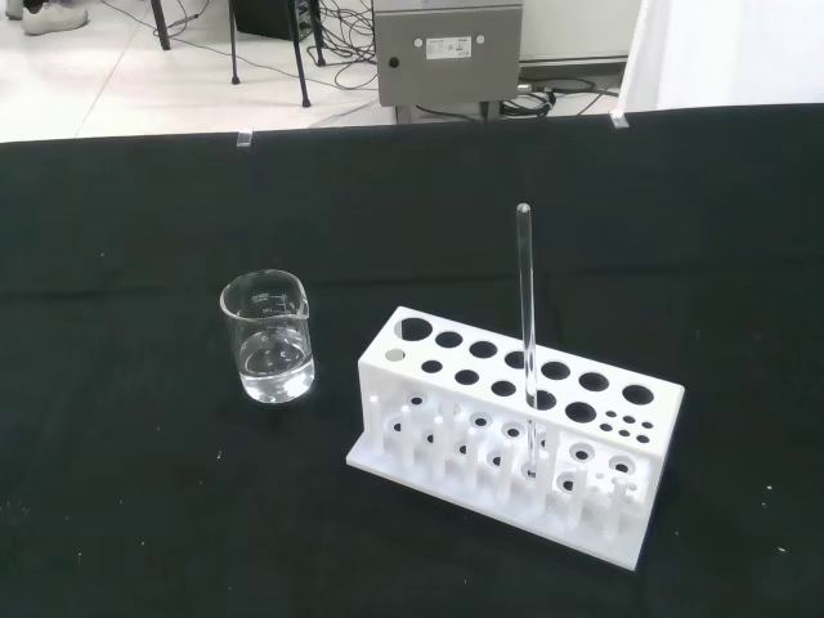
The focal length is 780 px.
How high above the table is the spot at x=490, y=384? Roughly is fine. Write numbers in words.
nine centimetres
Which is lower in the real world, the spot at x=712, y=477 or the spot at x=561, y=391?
the spot at x=712, y=477
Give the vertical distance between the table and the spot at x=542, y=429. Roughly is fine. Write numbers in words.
eight centimetres
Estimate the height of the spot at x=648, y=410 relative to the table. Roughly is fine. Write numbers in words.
nine centimetres
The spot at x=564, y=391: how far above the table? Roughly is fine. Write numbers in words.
nine centimetres
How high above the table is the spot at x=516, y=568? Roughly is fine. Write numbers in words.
zero centimetres
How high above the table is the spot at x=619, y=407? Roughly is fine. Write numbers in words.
nine centimetres
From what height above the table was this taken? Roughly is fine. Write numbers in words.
fifty centimetres
